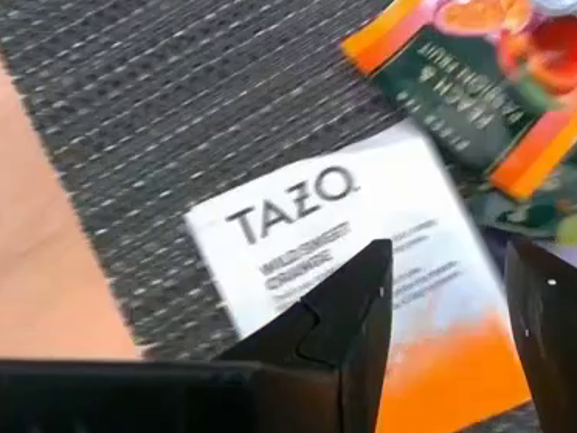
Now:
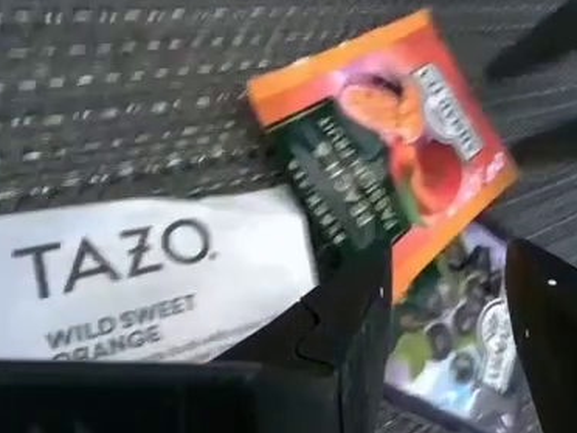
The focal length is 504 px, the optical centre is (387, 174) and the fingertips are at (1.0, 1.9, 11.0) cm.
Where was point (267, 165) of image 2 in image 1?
[391, 104]
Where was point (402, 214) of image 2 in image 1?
[528, 104]
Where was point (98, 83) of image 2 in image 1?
[251, 92]
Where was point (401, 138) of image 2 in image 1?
[507, 31]
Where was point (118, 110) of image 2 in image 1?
[270, 106]
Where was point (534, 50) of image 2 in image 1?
out of view
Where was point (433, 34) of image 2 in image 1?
out of view
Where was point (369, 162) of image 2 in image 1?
[478, 66]
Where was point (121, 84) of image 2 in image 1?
[266, 87]
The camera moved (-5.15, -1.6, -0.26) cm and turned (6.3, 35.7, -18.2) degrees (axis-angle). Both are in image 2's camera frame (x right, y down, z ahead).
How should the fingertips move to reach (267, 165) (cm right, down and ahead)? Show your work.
Same point in image 1: (391, 104)
Lens distortion: small
Corrected for the turn = (391, 104) rotated by (-6.3, -35.7, 18.2) degrees = (59, 100)
Disparity in x = 59 − 267 = -208 px
Pixels from centre = 59 − 387 = -328 px
Depth = (focal length × move right − pixels from centre × move ahead) ÷ disparity = (504 × (-5.15) − (-328) × (-0.26)) ÷ (-208) = (-2595.6 − 85.28) ÷ (-208) = -2680.88 ÷ (-208) = 12.9 cm
Right of the camera = (x − centre x) × depth ÷ focal length = (267 − 387) × 12.9 ÷ 504 = -3.1 cm
Down from the camera = (y − centre y) × depth ÷ focal length = (165 − 174) × 12.9 ÷ 504 = -0.2 cm
From the fingertips = (right, down, depth) − fingertips = (-3.1, -0.2, 12.9) − (1.0, 1.9, 11.0) = (-4.1, -2.1, 1.9) cm
Is that point where the fingertips would close? no
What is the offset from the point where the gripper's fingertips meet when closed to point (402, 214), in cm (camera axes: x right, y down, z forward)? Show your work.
Same point in image 1: (528, 104)
Lens distortion: small
Corrected for the turn = (528, 104) rotated by (-6.3, -35.7, 18.2) degrees = (215, 156)
Disparity in x = 215 − 402 = -187 px
Pixels from centre = 215 − 387 = -172 px
Depth = (focal length × move right − pixels from centre × move ahead) ÷ disparity = (504 × (-5.15) − (-172) × (-0.26)) ÷ (-187) = (-2595.6 − 44.72) ÷ (-187) = -2640.32 ÷ (-187) = 14.1 cm
Right of the camera = (x − centre x) × depth ÷ focal length = (402 − 387) × 14.1 ÷ 504 = 0.4 cm
Down from the camera = (y − centre y) × depth ÷ focal length = (214 − 174) × 14.1 ÷ 504 = 1.1 cm
From the fingertips = (right, down, depth) − fingertips = (0.4, 1.1, 14.1) − (1.0, 1.9, 11.0) = (-0.6, -0.8, 3.1) cm
Is that point where the fingertips would close? no
